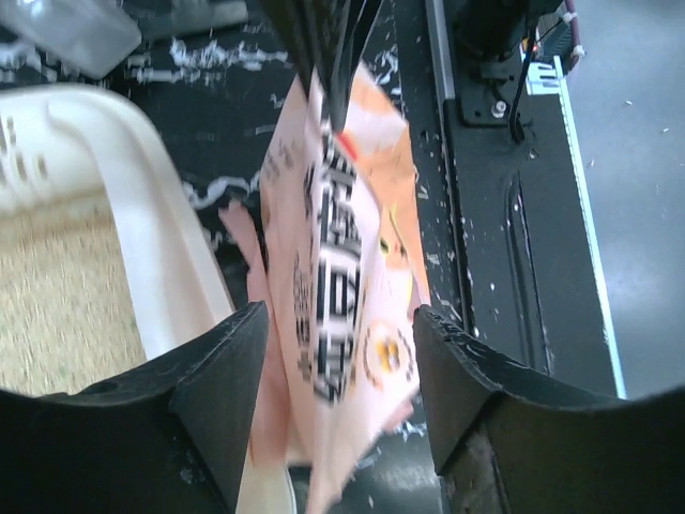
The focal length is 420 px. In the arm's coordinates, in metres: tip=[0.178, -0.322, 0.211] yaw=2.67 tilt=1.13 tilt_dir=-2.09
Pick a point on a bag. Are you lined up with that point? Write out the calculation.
Bag: at (346, 272)
Spot straight below the gripper: (332, 324)
Error right in the picture ≈ 0.006 m
Error up in the picture ≈ 0.023 m
Picture right, in the arm's axes = (cos(yaw), sin(yaw)) = (cos(2.67), sin(2.67)) = (-0.891, 0.454)
Picture up, in the arm's axes = (-sin(yaw), cos(yaw)) = (-0.454, -0.891)
Move = error right × picture right + error up × picture up = 0.006 × (-0.891, 0.454) + 0.023 × (-0.454, -0.891) = (-0.016, -0.018) m
Target = tip + move = (0.178, -0.322) + (-0.016, -0.018) = (0.162, -0.340) m
Length of the move = √((-0.016)² + (-0.018)²) = 0.024 m
Lined up (within 0.02 m)? 0.024 ≥ 0.02, so no
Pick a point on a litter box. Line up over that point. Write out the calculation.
Litter box: at (108, 262)
Spot straight below the gripper: (332, 324)
Error right in the picture ≈ -0.167 m
Error up in the picture ≈ 0.063 m
Picture right, in the arm's axes = (cos(yaw), sin(yaw)) = (cos(2.67), sin(2.67)) = (-0.891, 0.454)
Picture up, in the arm's axes = (-sin(yaw), cos(yaw)) = (-0.454, -0.891)
Move = error right × picture right + error up × picture up = -0.167 × (-0.891, 0.454) + 0.063 × (-0.454, -0.891) = (0.120, -0.132) m
Target = tip + move = (0.178, -0.322) + (0.120, -0.132) = (0.298, -0.454) m
Length of the move = √(0.120² + (-0.132)²) = 0.178 m
Lined up to begin with (within 0.02 m)? 0.178 ≥ 0.02, so no
